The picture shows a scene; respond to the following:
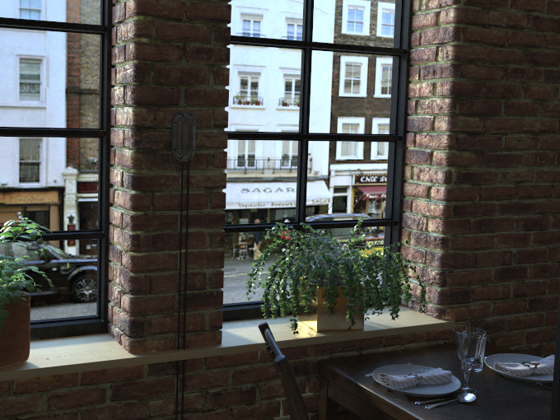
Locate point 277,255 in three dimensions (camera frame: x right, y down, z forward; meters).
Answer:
(-0.01, 0.17, 2.78)

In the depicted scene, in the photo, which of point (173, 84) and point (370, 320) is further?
point (370, 320)

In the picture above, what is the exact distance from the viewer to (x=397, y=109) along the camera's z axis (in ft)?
9.74

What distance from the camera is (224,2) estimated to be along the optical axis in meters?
2.25

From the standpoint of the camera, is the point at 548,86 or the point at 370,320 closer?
the point at 370,320

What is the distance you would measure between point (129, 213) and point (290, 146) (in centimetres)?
77

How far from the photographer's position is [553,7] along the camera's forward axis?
115 inches

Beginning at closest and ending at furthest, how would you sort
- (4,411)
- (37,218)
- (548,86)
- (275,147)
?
(4,411), (37,218), (275,147), (548,86)

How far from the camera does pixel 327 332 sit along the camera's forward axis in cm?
258

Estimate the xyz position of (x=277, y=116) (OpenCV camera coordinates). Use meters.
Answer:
(-0.01, -0.35, 2.71)

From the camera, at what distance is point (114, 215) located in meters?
2.33

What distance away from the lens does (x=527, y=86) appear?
290cm

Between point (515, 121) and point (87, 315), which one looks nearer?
point (87, 315)

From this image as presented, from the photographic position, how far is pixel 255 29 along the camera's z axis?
262 centimetres

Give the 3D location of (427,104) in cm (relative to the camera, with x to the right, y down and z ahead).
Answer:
(56, -41, 283)

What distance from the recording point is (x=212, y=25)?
224 cm

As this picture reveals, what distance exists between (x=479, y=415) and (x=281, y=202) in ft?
3.38

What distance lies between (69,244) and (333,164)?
1068 millimetres

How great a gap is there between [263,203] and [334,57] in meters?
0.63

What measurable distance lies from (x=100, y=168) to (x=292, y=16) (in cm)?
92

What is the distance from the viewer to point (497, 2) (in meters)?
2.77

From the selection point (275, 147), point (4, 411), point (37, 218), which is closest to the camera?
point (4, 411)

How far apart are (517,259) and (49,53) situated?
1948mm
